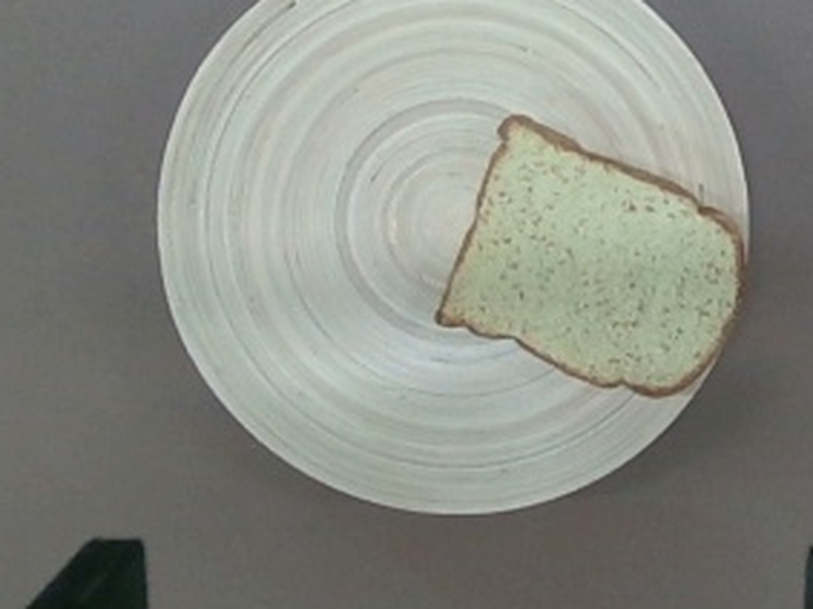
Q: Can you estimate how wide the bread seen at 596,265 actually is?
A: 5.5 inches, roughly.
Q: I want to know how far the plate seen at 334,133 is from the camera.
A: Maybe 22.7 inches.
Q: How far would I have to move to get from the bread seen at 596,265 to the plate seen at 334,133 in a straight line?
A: Around 5.9 inches.
